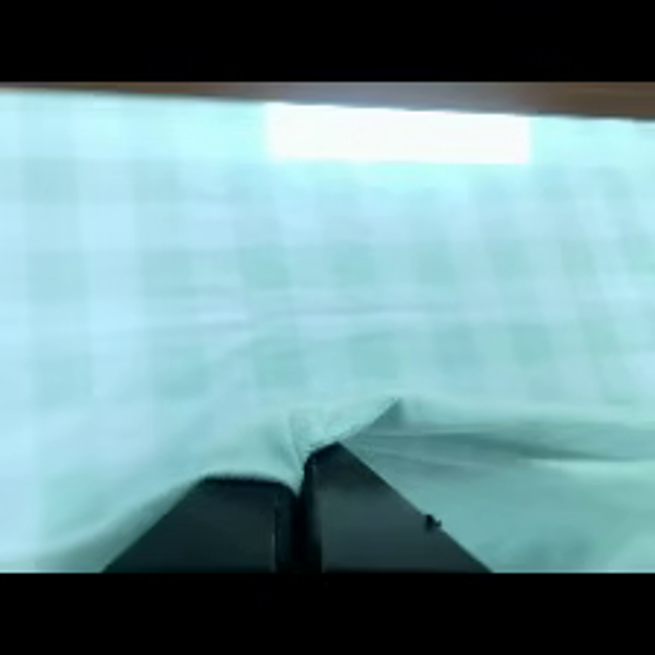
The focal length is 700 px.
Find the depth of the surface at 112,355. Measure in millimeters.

505

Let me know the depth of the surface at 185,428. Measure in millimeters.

502

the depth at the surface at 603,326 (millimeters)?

660

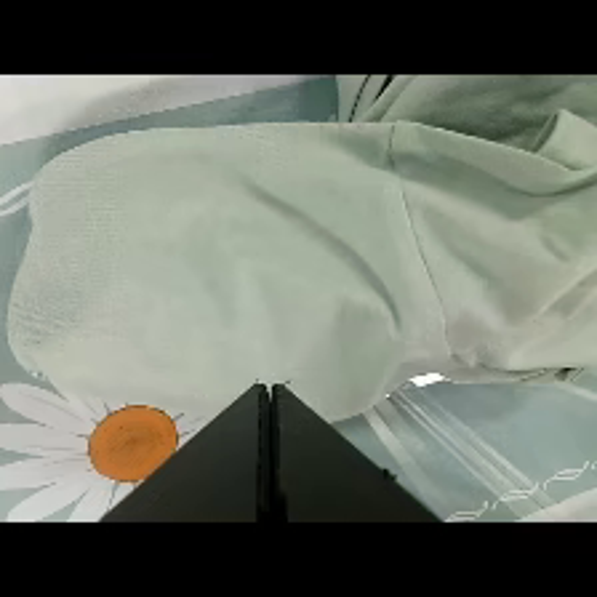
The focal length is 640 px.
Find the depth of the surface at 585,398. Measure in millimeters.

363

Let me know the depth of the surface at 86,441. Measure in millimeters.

269

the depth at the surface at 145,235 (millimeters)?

247

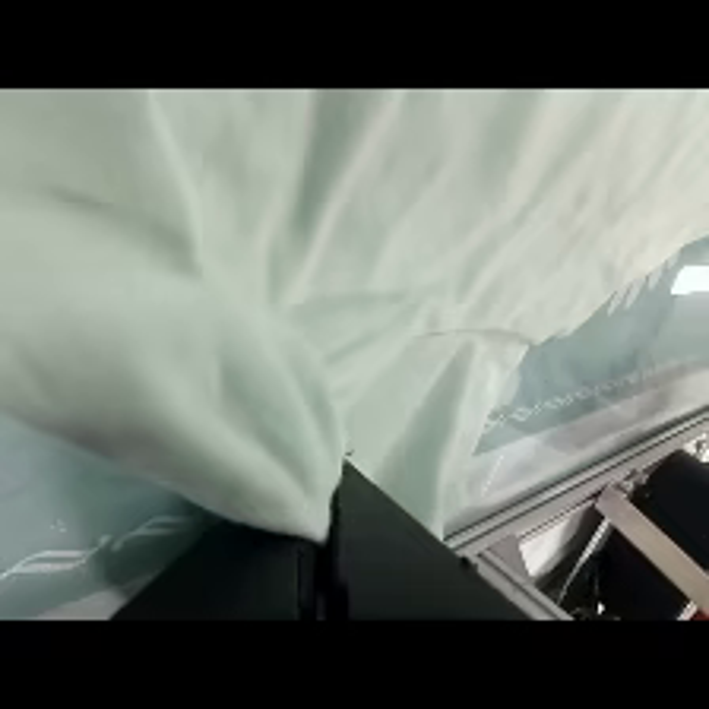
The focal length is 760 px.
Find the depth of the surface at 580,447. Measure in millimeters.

468

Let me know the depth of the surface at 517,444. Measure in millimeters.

385

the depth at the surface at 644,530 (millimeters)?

500

